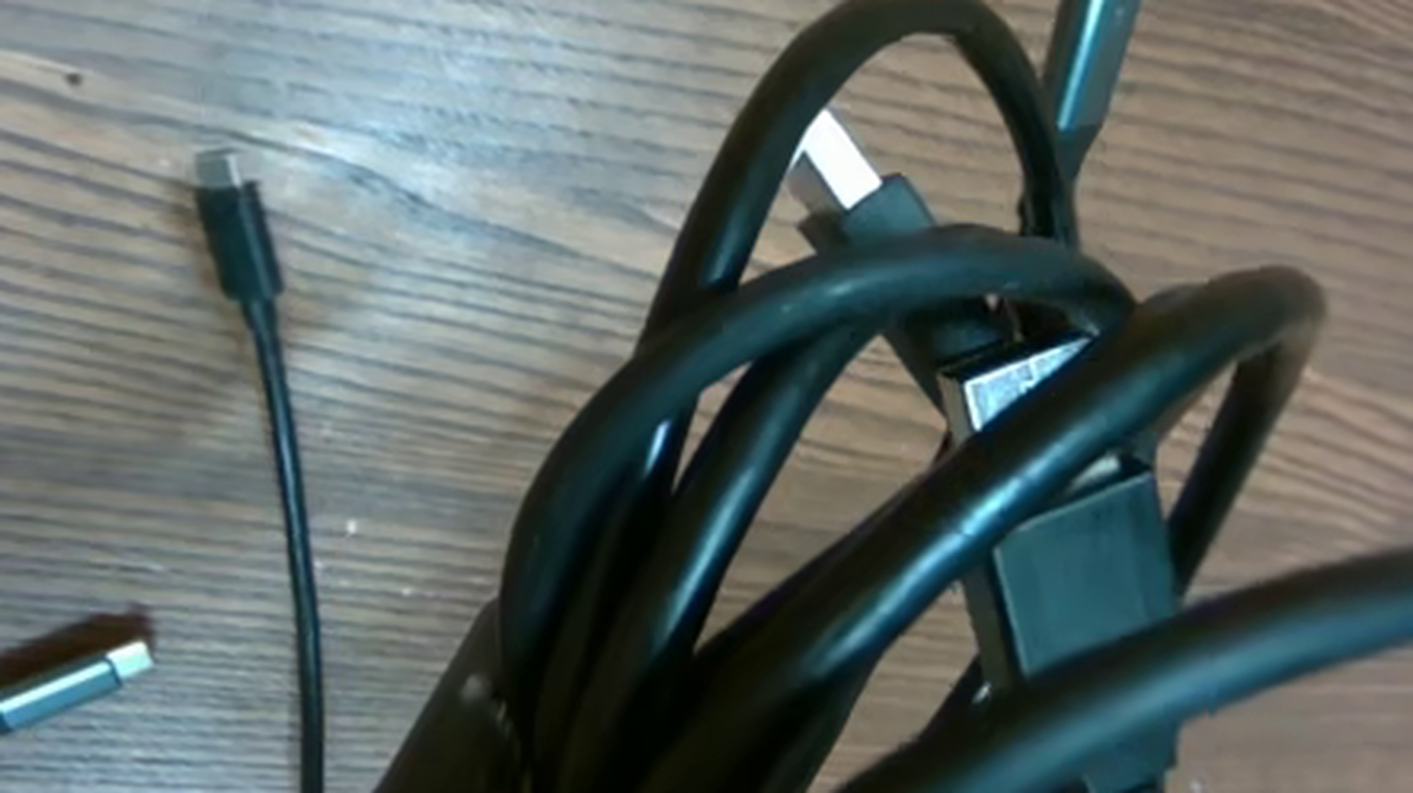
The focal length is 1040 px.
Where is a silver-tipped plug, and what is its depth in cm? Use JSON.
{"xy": [68, 682], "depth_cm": 20.4}
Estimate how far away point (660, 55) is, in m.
0.256
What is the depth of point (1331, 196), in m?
0.351
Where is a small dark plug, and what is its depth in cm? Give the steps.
Location: (228, 196)
Opposite edges: (214, 152), (256, 303)
Span in the image = √((256 - 214)² + (303 - 152)²) = 157 px
Real span ≈ 3.3 cm
Depth = focal length × real span / span in the image = 1040 × 3.3 / 157 = 21.9 cm
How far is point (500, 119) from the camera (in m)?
0.241
